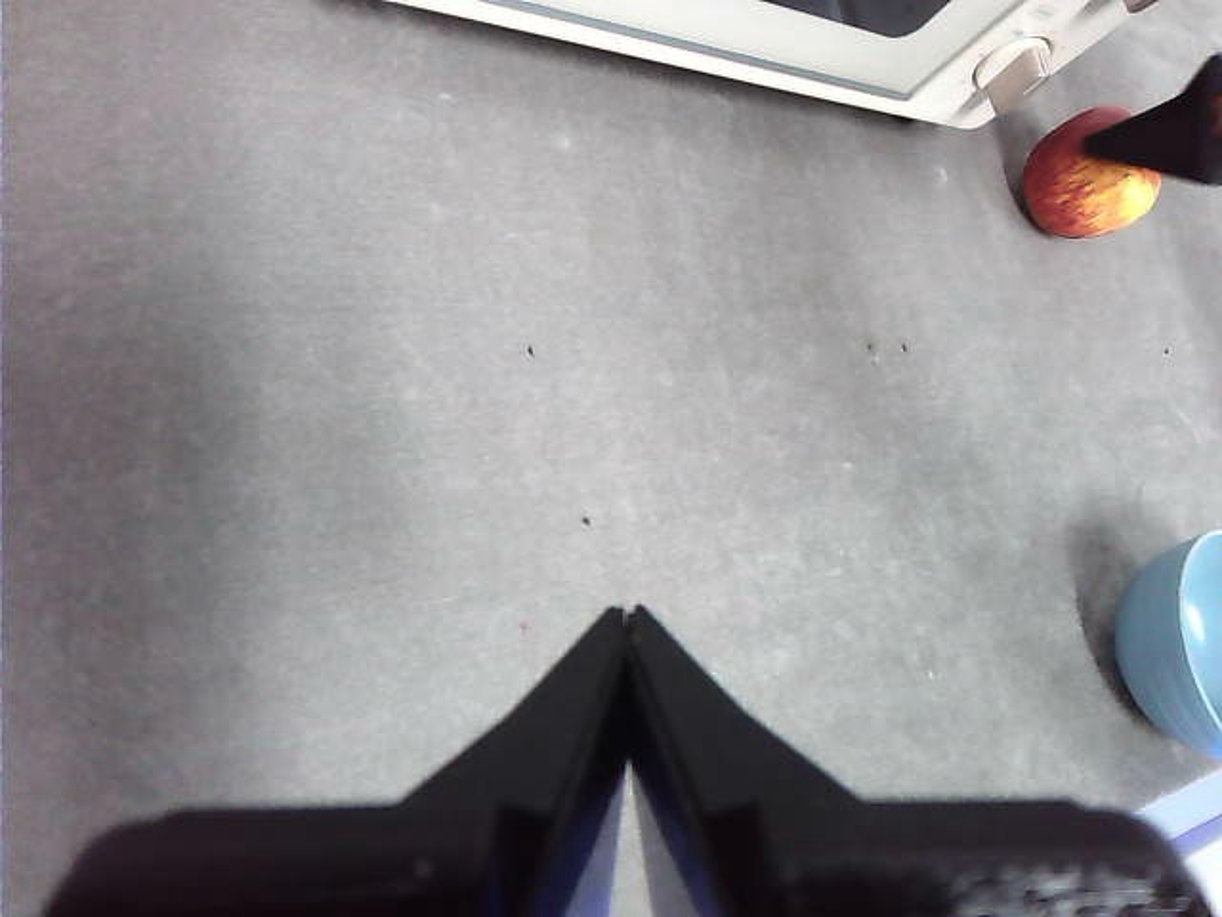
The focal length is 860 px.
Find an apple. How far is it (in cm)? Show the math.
Pixel: (1079, 195)
Endpoints: (1061, 127), (1112, 229)
Size in pixels = √((1112 − 1061)² + (229 − 127)²) = 114 px
Physical size ≈ 6.8 cm
Depth = focal length × physical size / size in pixels = 860 × 6.8 / 114 = 51.3 cm
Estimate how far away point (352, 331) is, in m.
0.315
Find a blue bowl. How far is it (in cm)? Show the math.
Pixel: (1169, 625)
Endpoints: (1169, 551), (1169, 732)
Size in pixels = 732 − 551 = 181 px
Physical size ≈ 9.0 cm
Depth = focal length × physical size / size in pixels = 860 × 9.0 / 181 = 42.8 cm
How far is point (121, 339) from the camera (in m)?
0.278
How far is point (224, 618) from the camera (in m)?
0.269
